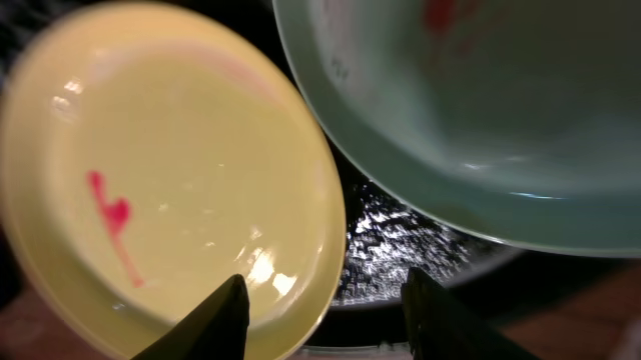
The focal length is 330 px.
[request] What is the distance between the surface at (83, 110) and the yellow plate seen at (171, 190), measured point to point?
[reply] 6.3 cm
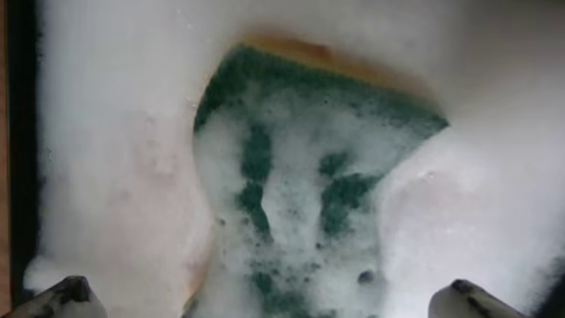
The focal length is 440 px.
[request] What is the distance between the surface at (81, 269) and the surface at (503, 36), measured point to point?
[reply] 17.7 cm
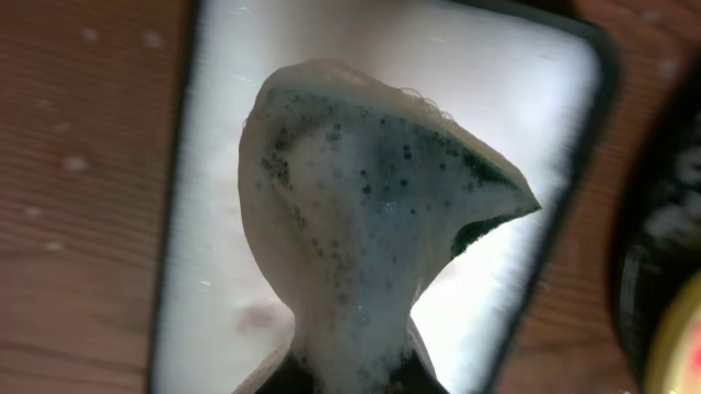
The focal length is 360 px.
[request] What is the distance between the surface at (686, 315) and the surface at (552, 306), measured point to point?
[reply] 7.1 cm
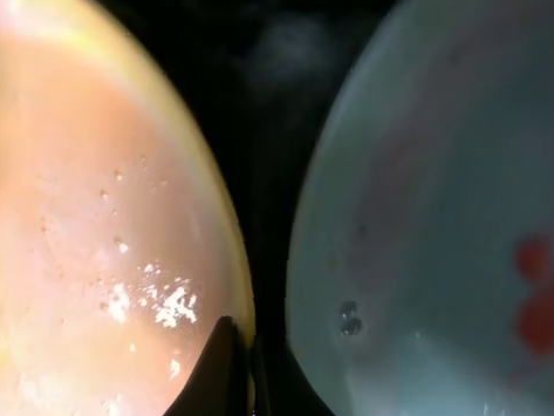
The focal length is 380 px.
[request] What is the distance between the mint plate seen at (451, 232) and the surface at (33, 143), measured point to point?
[reply] 10.9 cm
